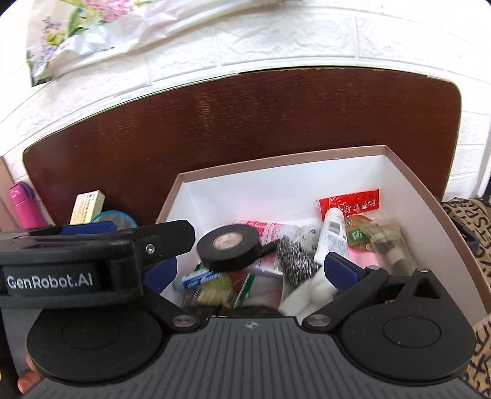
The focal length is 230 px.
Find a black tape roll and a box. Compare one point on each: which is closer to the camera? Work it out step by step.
Black tape roll: pixel (229, 248), depth ~ 25.3 cm
Box: pixel (278, 189), depth ~ 32.3 cm
Comparison: 25.3 < 32.3
Closer to the camera: black tape roll
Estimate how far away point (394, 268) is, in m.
0.209
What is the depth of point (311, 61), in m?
0.263
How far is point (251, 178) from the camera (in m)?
0.312
